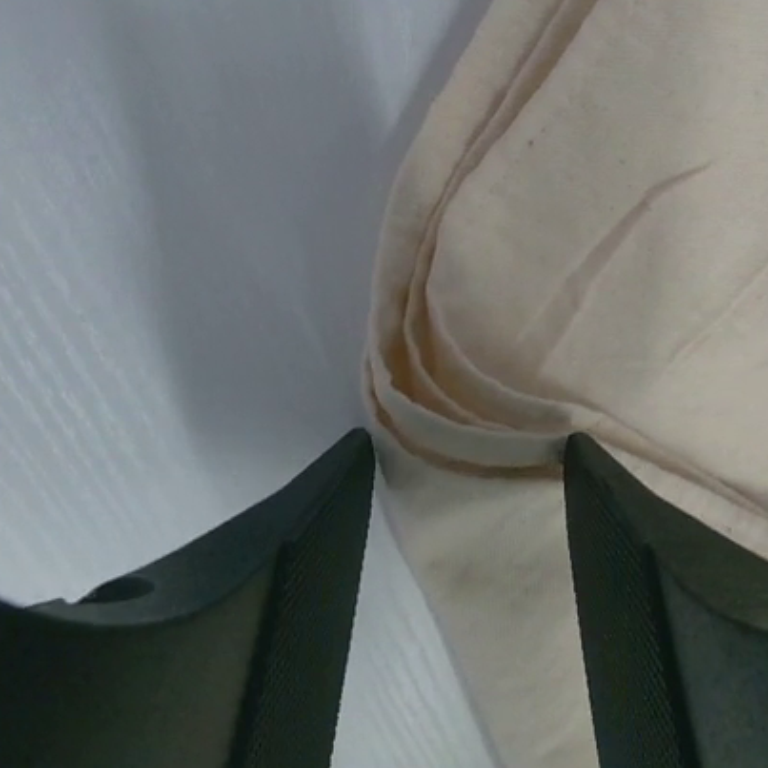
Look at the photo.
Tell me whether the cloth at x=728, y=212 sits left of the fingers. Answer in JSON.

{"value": false}

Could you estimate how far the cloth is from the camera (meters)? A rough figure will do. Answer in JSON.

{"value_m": 0.14}

